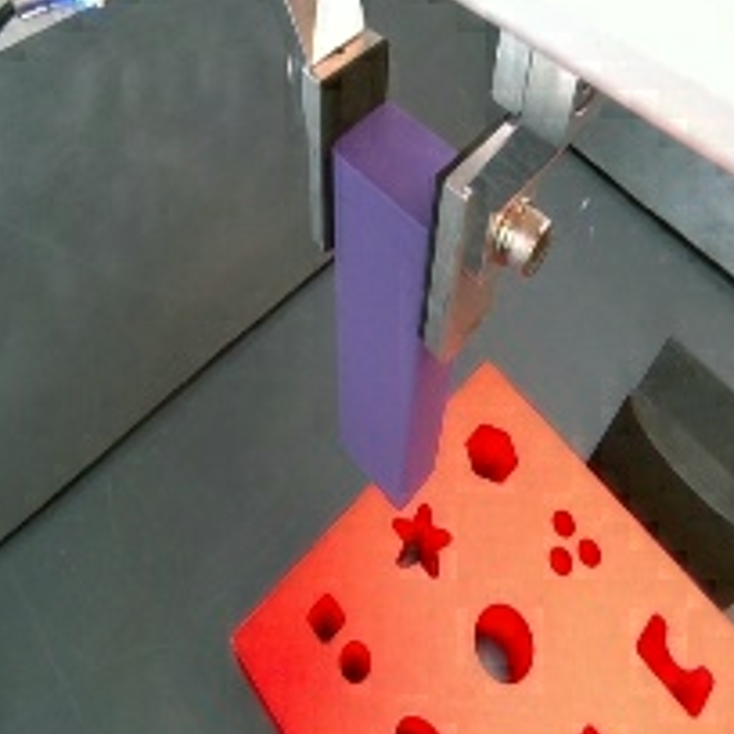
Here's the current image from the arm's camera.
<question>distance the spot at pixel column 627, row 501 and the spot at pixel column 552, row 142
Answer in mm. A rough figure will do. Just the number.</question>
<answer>363</answer>
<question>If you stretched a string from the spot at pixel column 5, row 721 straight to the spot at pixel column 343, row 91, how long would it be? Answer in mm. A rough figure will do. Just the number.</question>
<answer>359</answer>
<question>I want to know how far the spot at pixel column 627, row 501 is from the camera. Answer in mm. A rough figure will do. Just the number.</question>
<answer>420</answer>
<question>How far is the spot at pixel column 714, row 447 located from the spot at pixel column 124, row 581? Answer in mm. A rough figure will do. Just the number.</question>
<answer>450</answer>
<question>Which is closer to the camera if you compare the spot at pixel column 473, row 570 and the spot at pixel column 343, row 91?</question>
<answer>spot at pixel column 343, row 91</answer>
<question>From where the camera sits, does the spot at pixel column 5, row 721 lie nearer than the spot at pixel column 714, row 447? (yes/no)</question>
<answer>Yes.</answer>
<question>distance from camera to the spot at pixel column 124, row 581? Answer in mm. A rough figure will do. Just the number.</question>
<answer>376</answer>
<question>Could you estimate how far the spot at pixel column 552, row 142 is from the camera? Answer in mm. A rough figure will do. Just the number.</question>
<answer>113</answer>
